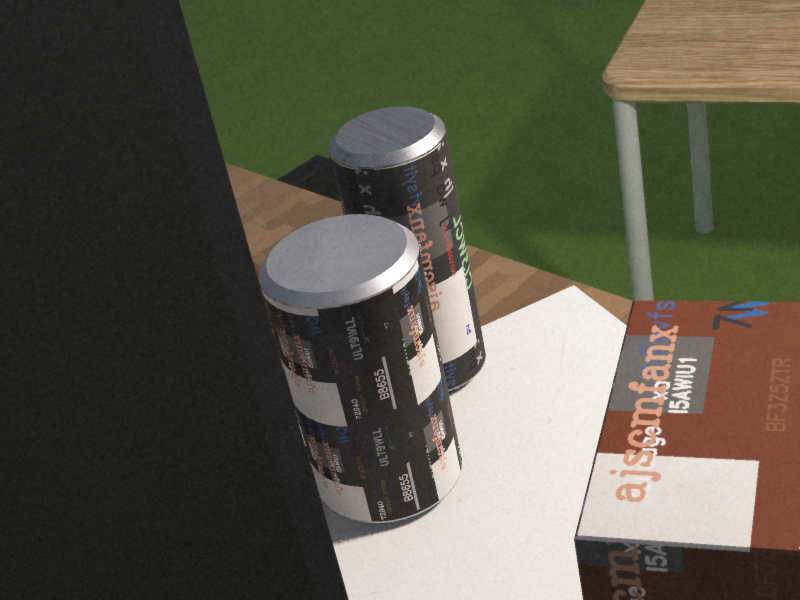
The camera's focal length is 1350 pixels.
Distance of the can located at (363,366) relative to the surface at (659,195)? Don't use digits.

one thousand eight hundred forty-six millimetres

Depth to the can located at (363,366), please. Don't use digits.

five hundred thirty-four millimetres

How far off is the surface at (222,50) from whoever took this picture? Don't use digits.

three thousand two hundred twenty-six millimetres

